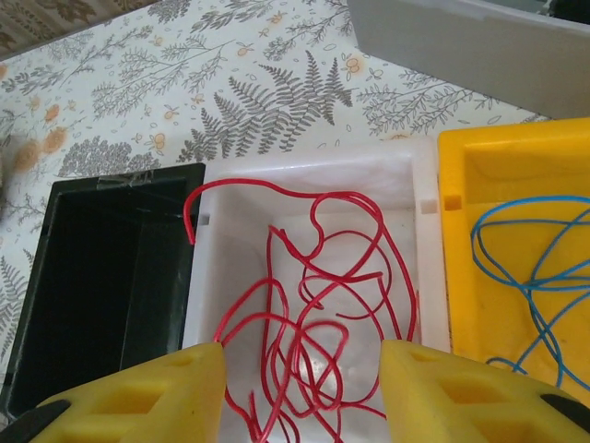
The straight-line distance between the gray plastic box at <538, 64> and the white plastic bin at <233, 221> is 185 millimeters.
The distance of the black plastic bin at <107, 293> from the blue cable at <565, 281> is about 301 millimeters.
